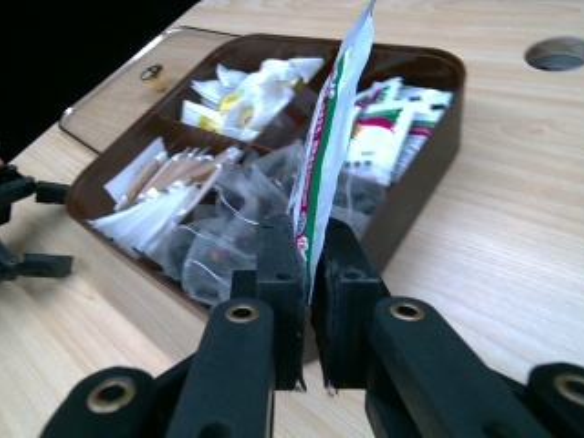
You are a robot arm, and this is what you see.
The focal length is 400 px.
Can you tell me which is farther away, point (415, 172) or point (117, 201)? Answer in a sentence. Of the pair point (415, 172) and point (117, 201), the one farther out is point (117, 201).
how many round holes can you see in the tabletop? Just one
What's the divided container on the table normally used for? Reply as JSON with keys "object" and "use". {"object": "divided container", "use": "keeping small items sorted and stored"}
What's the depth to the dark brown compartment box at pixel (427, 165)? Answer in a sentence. The dark brown compartment box at pixel (427, 165) has a depth from the camera of 26.8 cm.
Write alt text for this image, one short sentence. A black robot gripper holds up a slim printed packet in front of a sectioned brown box on a wooden table.
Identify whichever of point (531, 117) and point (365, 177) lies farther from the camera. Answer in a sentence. Given point (531, 117) and point (365, 177), the farther one from the lens is point (531, 117).
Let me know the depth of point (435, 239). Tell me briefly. Point (435, 239) appears at a camera distance of 27.8 cm.
